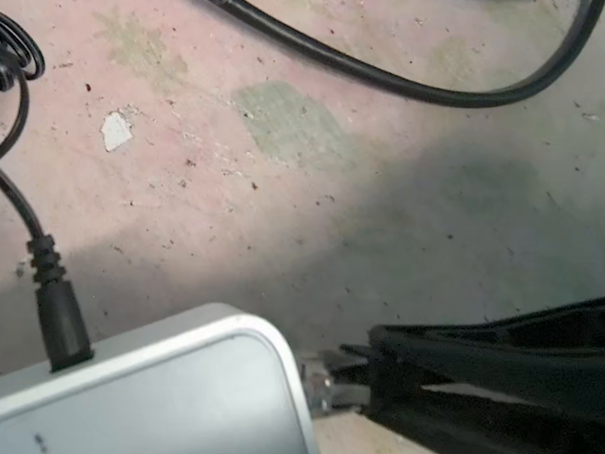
Question: Pixel 332,321 or pixel 66,225, which one's closer?
Answer: pixel 66,225

Question: Pixel 266,440 or pixel 173,127, which one's closer?
Answer: pixel 266,440

Question: Pixel 17,441 or pixel 453,54, which one's closer?
Answer: pixel 17,441

Question: i need the depth for pixel 542,110
Measure in mm. Digits only.
Answer: 251

